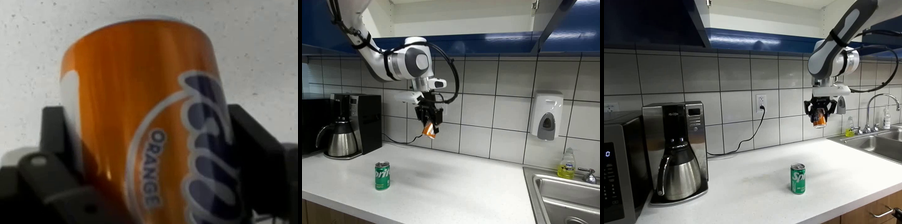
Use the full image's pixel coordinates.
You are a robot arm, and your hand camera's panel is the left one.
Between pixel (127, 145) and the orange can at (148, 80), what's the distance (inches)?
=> 0.8 in
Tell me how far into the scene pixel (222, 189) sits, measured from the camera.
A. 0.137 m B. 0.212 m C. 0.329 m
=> A. 0.137 m
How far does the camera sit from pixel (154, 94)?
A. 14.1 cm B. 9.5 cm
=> A. 14.1 cm
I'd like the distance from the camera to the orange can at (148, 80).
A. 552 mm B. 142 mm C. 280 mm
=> B. 142 mm
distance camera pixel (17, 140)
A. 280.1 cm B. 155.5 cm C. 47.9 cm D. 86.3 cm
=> C. 47.9 cm
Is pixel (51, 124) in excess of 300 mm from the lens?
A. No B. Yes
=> A. No
